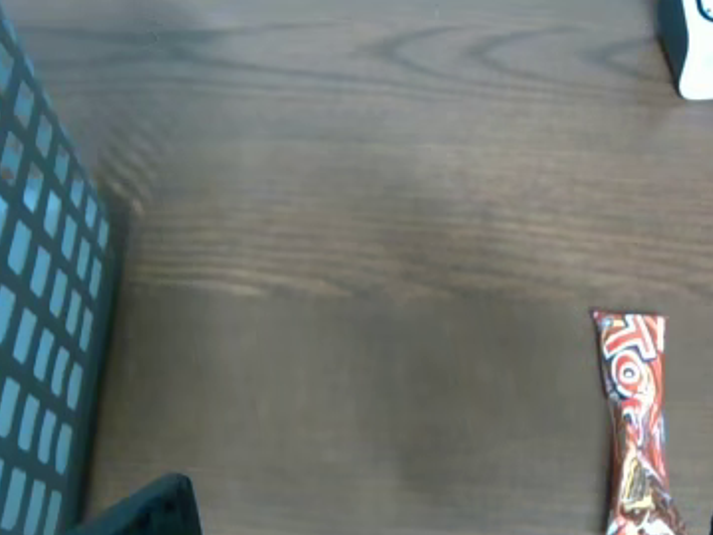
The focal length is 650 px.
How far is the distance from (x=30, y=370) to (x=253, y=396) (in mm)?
132

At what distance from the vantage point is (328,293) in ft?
1.546

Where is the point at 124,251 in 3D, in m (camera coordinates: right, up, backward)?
(-0.170, 0.011, -0.510)

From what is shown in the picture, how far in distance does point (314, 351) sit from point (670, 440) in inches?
9.54

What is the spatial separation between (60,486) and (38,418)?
50 mm

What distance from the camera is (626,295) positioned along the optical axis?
44.1 centimetres

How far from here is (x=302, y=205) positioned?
51.3 centimetres

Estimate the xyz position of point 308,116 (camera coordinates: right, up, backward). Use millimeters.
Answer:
(-38, 127, -560)

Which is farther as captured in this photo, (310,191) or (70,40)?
(70,40)

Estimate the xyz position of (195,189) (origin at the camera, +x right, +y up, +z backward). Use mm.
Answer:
(-124, 61, -532)

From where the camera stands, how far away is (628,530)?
335 mm

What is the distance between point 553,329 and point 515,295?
36 millimetres

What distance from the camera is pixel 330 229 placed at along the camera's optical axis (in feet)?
1.638

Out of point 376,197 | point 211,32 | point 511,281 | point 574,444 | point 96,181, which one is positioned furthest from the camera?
point 211,32

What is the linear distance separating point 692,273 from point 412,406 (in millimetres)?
227

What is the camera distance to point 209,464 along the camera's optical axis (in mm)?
420

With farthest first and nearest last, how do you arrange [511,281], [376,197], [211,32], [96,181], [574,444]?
[211,32]
[96,181]
[376,197]
[511,281]
[574,444]

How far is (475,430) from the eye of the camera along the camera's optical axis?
408mm

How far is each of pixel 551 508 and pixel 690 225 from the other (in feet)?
0.792

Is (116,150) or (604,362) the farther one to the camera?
(116,150)

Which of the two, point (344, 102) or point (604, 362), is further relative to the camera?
point (344, 102)

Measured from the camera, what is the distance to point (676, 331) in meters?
0.423

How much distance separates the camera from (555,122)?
528mm
